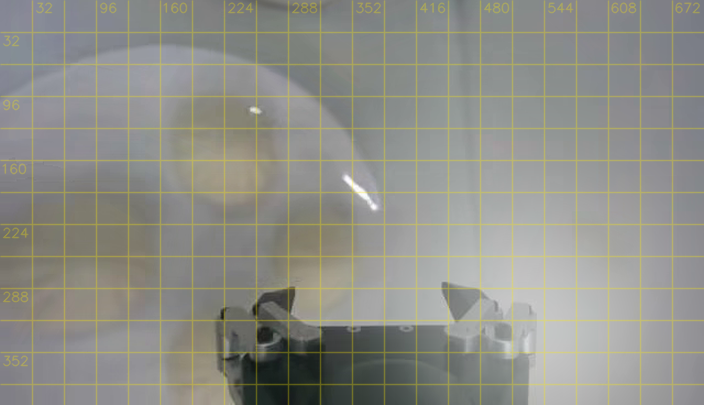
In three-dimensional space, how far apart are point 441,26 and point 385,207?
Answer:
27.2 centimetres
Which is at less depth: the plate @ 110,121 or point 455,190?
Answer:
the plate @ 110,121
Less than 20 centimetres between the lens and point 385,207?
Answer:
no
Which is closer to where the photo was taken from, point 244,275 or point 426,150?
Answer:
point 244,275
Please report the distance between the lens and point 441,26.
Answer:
48.4 centimetres
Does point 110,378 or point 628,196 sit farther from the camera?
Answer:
point 628,196
